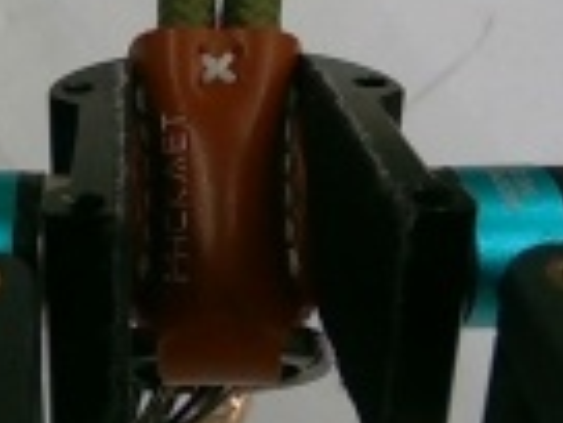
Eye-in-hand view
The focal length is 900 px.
Q1. Give me the depth of the keychain seen at (213, 209). Report lengths in centimeters.
A1. approx. 10.2 cm

Q2. I want the one farther from the camera, the point at (43, 109) or the point at (399, 192).
A2. the point at (43, 109)

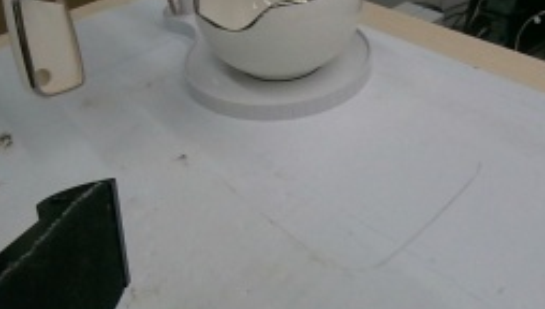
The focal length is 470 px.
Q3. Give me the depth of the point at (494, 256). Report lengths in centimeters.
A3. approx. 25.3 cm

Q4. I want the one farther from the camera, the point at (453, 260) or the fob seen at (43, 41).
A4. the fob seen at (43, 41)

